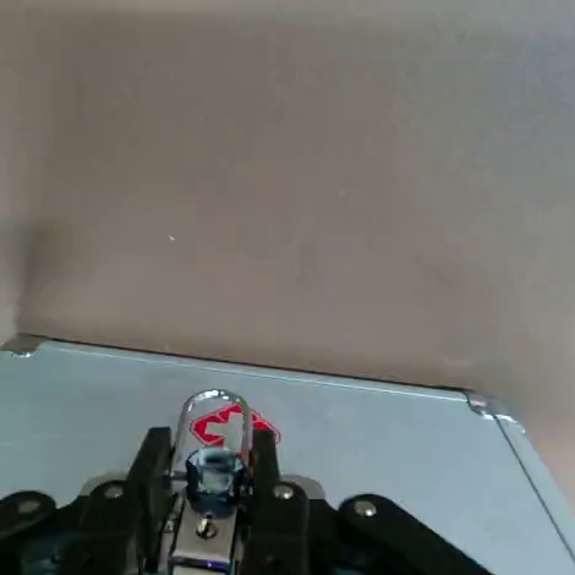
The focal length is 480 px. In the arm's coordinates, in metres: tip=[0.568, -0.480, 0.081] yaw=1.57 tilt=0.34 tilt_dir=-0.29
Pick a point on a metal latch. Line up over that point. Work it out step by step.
Metal latch: at (214, 471)
Spot straight below the gripper: (213, 454)
Offset right in the picture ≈ 0.004 m
Offset up in the picture ≈ 0.012 m (as if seen from straight overhead; perspective puts the point's pixel below the landing spot)
Picture right, in the arm's axes = (cos(yaw), sin(yaw)) = (cos(1.57), sin(1.57)) = (0.001, 1.000)
Picture up, in the arm's axes = (-sin(yaw), cos(yaw)) = (-1.000, 0.001)
Move = offset right × picture right + offset up × picture up = 0.004 × (0.001, 1.000) + 0.012 × (-1.000, 0.001) = (-0.012, 0.004) m
New position = tip + move = (0.568, -0.480) + (-0.012, 0.004) = (0.556, -0.476) m
Distance to move = √((-0.012)² + 0.004²) = 0.013 m
Lined up before the move (within 0.02 m)? 0.013 < 0.02, so yes
